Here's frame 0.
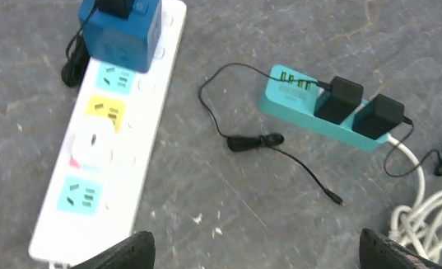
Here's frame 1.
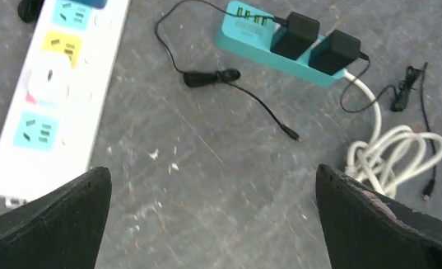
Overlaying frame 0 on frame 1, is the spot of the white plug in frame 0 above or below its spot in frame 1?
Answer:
below
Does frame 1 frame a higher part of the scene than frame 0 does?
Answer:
no
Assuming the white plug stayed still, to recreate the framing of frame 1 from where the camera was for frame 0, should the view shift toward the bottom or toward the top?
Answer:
toward the bottom
